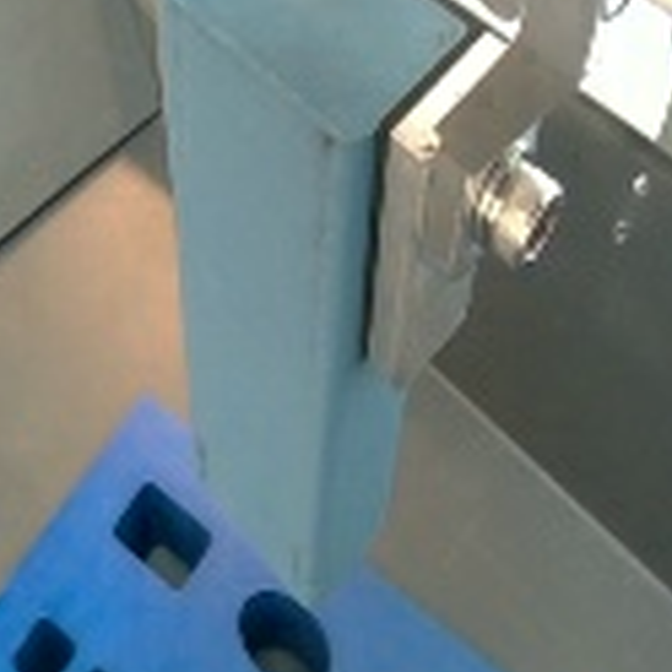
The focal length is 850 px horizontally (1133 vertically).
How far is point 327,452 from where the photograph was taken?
0.15 metres

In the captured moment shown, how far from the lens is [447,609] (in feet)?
1.43

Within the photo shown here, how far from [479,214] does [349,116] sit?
0.063 feet

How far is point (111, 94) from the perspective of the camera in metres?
0.58

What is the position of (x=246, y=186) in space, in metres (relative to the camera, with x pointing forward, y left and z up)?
(0.129, 0.014, 0.017)

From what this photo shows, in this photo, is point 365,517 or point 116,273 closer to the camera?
point 365,517

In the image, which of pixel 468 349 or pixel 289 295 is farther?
pixel 468 349

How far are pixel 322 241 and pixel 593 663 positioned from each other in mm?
359

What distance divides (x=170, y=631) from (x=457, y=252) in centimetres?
28.9

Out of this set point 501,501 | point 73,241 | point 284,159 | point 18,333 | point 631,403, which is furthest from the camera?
point 73,241

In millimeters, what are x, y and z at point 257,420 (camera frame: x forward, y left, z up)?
(162, 15, -12)

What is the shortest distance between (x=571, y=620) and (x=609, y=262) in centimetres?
13.7

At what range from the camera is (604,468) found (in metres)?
0.46

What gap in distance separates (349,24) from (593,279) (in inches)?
13.23

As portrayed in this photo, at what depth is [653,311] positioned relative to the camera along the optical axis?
414 mm

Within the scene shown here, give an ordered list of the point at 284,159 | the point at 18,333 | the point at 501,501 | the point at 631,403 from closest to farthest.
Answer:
the point at 284,159 < the point at 631,403 < the point at 501,501 < the point at 18,333

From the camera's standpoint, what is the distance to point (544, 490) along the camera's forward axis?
47.5 cm

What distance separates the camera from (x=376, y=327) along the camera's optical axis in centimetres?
13.5

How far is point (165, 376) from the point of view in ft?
1.63

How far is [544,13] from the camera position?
0.344ft

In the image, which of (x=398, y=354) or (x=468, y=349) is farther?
(x=468, y=349)

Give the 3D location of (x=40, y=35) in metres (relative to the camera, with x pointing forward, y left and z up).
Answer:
(0.554, 0.196, 0.149)
